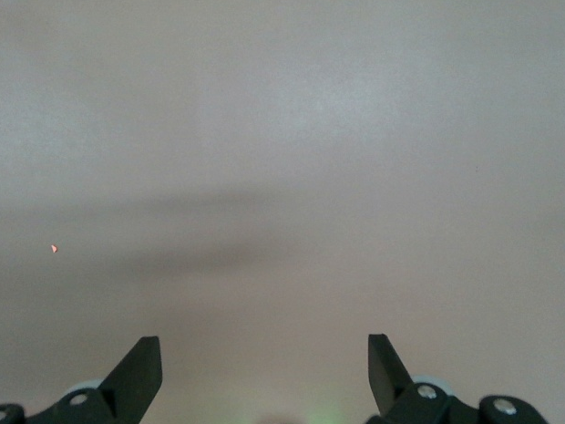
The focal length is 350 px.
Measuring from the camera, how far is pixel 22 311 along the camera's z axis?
0.654 m

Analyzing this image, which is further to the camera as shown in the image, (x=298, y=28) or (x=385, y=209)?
(x=385, y=209)

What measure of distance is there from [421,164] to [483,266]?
0.742ft

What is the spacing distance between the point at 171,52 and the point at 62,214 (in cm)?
33.8

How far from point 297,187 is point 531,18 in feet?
1.514

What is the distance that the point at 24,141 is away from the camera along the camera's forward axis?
0.595 m

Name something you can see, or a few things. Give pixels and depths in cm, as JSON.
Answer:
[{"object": "tiny orange crumb", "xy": [54, 249], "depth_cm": 63.2}]

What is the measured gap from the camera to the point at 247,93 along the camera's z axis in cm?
57.8

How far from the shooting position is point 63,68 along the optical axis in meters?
0.573

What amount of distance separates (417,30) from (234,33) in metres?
0.293

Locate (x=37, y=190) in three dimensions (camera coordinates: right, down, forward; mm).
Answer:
(-423, -38, 611)

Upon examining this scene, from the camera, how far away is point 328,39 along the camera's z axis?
56.0 centimetres

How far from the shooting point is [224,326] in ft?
2.165

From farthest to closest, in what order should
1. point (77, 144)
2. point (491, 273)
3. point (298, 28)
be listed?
1. point (491, 273)
2. point (77, 144)
3. point (298, 28)

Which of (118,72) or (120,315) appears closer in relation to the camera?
(118,72)

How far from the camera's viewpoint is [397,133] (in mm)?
590

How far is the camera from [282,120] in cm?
58.7

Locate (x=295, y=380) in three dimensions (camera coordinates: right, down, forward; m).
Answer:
(0.026, 0.328, 0.683)
